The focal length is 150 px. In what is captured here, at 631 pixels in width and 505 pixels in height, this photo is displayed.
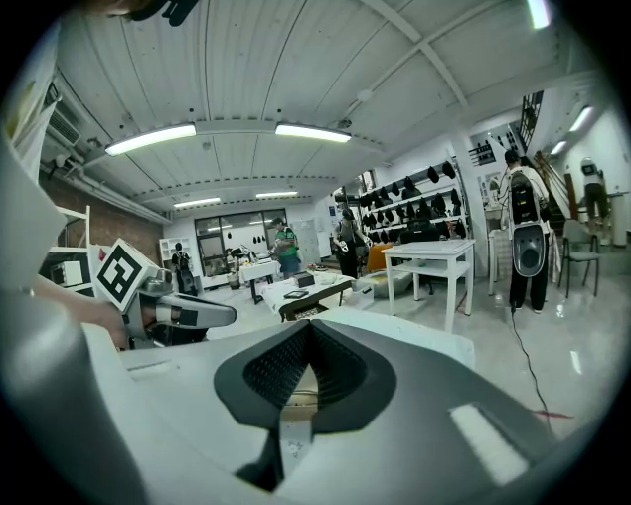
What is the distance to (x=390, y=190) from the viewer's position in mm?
2496

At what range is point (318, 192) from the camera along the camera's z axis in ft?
16.596

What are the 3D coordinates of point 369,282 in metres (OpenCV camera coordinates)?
(0.745, 0.424, 2.012)

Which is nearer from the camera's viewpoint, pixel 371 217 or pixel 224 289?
pixel 371 217

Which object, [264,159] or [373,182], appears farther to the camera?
[373,182]

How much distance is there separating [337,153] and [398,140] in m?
1.354

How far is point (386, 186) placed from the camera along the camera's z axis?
98.49 inches

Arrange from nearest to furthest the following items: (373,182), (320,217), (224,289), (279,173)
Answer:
(279,173) < (224,289) < (320,217) < (373,182)

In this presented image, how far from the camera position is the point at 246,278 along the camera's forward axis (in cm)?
256.6

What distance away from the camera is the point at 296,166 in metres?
3.334

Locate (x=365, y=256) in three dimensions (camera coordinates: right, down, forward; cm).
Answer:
(114.9, 10.6, 338.8)

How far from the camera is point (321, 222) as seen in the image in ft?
17.829

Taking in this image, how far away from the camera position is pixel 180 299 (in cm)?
14.2

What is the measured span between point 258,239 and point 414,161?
7168 millimetres

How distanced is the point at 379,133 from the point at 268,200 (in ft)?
13.056

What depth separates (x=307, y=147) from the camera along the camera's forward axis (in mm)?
2626

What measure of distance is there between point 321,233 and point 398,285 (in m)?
3.838

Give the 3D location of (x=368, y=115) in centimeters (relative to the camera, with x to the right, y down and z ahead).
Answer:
(84.9, -217.1, 181.8)

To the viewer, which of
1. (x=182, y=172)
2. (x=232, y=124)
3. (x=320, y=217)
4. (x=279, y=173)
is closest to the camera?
(x=232, y=124)

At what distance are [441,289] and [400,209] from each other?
1.426 m

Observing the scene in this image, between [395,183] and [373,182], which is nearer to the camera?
[395,183]

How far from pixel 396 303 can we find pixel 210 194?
196.67 inches

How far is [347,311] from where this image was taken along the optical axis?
0.577 metres
